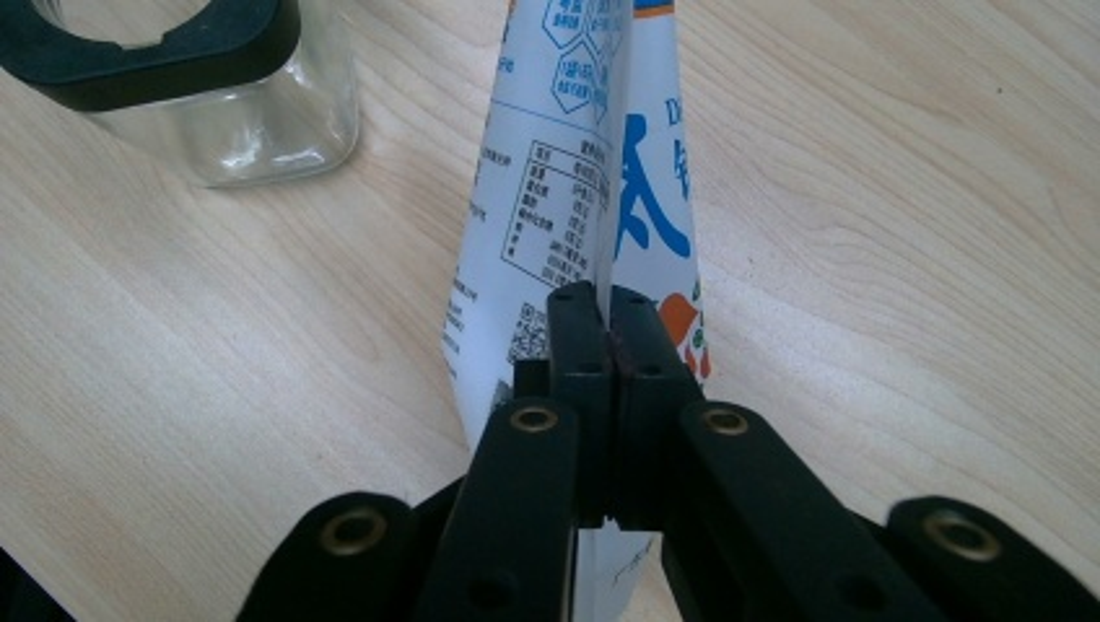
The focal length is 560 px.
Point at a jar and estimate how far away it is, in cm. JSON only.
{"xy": [221, 89], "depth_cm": 15.2}
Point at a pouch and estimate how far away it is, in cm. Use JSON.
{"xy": [572, 195], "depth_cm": 12.4}
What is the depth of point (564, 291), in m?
0.12
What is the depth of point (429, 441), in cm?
20.6
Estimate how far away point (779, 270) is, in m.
0.22
